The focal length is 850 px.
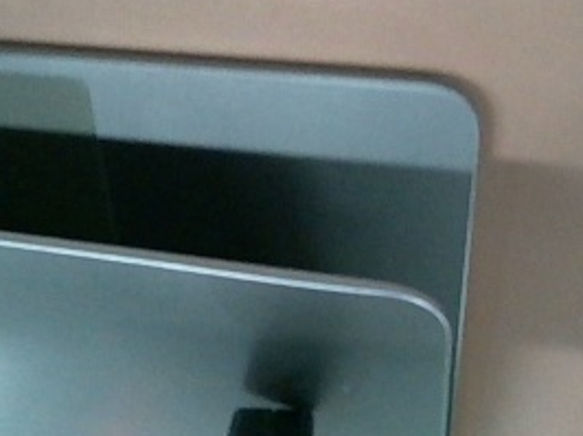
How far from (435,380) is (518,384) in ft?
0.234

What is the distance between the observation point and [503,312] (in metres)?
0.204

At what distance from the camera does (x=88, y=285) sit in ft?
0.509

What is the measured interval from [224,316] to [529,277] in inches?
3.15

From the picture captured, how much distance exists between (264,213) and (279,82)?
0.108ft

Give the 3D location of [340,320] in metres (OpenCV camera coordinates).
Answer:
(0.009, 0.017, 0.147)

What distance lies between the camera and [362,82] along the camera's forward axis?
0.169 m

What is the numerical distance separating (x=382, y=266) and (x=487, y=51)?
0.177ft

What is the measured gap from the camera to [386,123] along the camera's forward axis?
0.564 feet

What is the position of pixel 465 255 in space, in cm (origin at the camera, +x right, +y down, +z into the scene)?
(3.8, 0.8, 18.5)

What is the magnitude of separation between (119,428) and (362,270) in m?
0.062

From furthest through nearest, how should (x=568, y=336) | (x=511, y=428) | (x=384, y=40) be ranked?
(x=511, y=428) → (x=568, y=336) → (x=384, y=40)

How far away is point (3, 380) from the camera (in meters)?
0.182

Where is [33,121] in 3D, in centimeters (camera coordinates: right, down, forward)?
(-5.8, -2.2, 19.2)

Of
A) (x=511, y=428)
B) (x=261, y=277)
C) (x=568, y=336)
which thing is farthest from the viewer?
(x=511, y=428)

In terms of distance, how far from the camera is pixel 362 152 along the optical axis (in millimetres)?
177

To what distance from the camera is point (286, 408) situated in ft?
0.533

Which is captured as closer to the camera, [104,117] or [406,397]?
[406,397]

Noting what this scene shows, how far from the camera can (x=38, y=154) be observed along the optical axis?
0.197 m

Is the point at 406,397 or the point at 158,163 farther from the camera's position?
the point at 158,163

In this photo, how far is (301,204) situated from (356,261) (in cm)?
1.8

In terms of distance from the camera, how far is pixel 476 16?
0.537 ft

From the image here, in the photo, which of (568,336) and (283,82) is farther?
(568,336)
